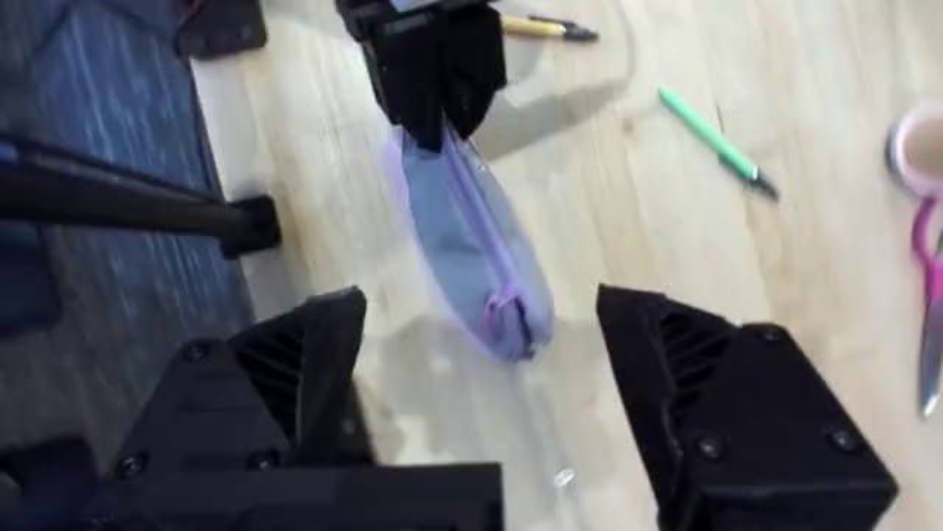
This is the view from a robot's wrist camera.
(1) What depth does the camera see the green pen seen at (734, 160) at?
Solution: ~480 mm
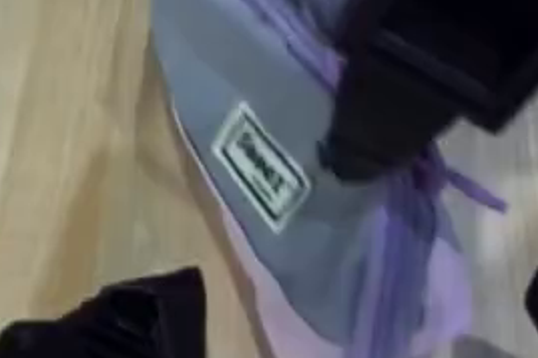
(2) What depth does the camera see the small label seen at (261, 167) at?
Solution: ~228 mm
